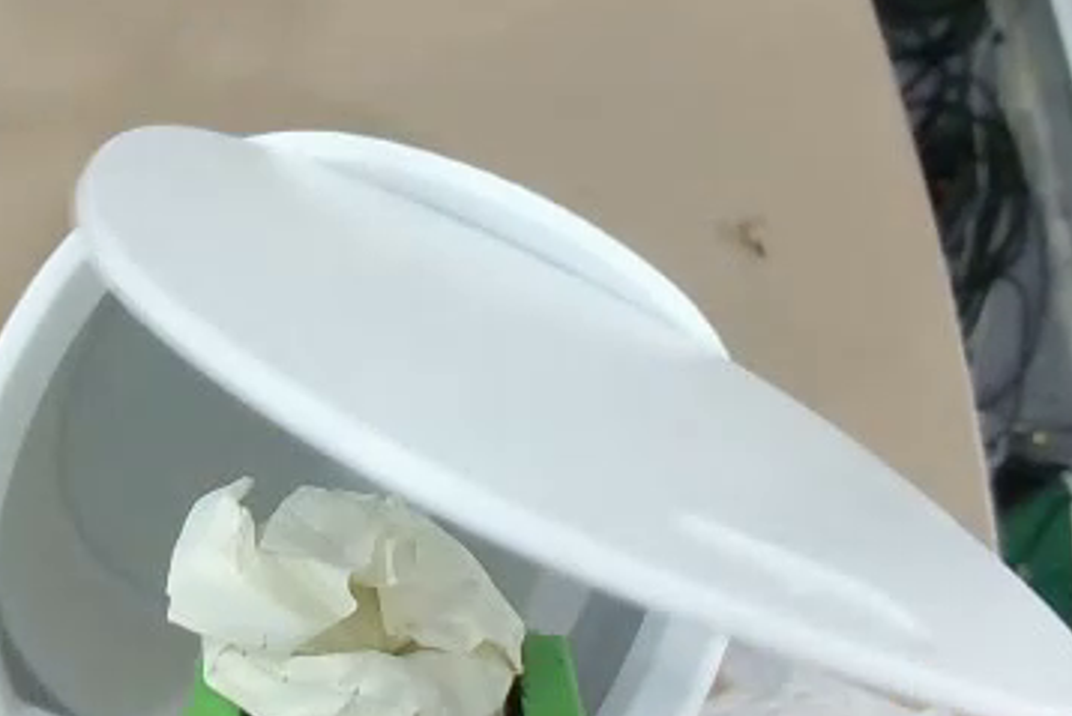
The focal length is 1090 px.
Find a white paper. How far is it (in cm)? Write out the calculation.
Location: (354, 624)
Edges: (205, 651), (508, 686)
Size in pixels = √((508 - 205)² + (686 - 651)²) = 305 px
Real size ≈ 3.7 cm
Distance from the camera = focal length · real size / size in pixels = 1090 · 3.7 / 305 = 13.2 cm
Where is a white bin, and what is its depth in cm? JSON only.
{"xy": [94, 432], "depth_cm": 29.2}
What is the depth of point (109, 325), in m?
0.288
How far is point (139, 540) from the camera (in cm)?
29.8
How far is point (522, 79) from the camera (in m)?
0.300
